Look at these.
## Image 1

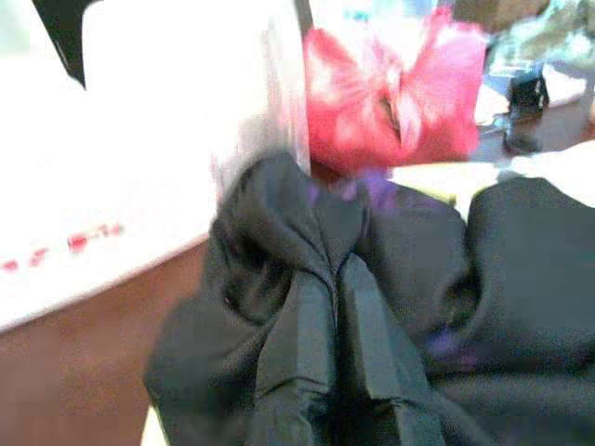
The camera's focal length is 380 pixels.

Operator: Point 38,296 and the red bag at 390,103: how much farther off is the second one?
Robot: ~2.3 inches
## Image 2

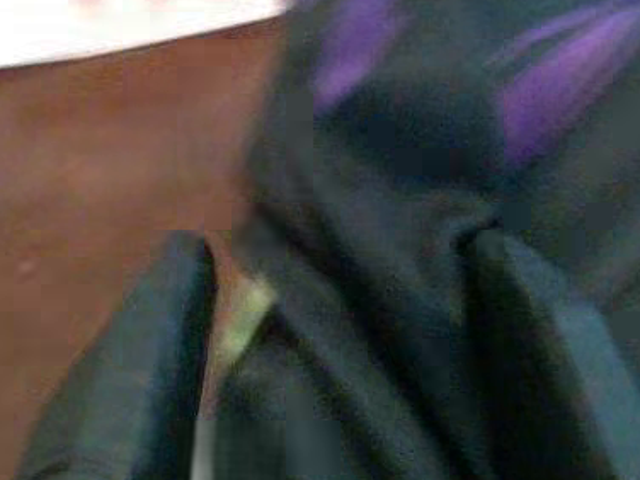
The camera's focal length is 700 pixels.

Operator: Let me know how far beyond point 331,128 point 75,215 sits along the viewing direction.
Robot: ~5.5 inches
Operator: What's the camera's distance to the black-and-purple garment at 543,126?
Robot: ~4.6 inches
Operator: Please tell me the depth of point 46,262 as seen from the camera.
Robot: ~9.5 inches
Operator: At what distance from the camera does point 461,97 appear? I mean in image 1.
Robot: ~13.6 inches
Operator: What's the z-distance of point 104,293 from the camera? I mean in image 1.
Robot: ~11.9 inches
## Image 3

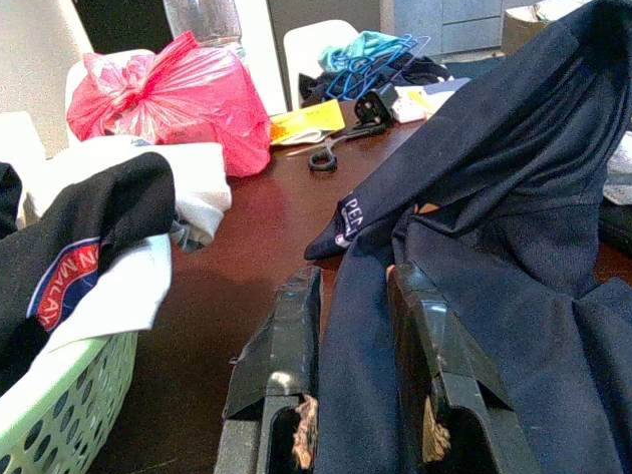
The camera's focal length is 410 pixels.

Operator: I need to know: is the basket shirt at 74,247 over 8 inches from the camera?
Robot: No
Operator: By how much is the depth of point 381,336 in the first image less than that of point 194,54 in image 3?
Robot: 13.4 inches
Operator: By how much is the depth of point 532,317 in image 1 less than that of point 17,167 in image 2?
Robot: 6.4 inches
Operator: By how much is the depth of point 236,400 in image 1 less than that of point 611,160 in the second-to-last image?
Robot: 0.9 inches
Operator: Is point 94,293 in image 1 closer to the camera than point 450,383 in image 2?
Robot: No
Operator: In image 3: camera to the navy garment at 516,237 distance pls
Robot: ~9.2 inches
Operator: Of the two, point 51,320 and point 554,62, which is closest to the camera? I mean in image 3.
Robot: Point 51,320
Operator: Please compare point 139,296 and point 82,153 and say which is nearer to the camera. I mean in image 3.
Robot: Point 139,296
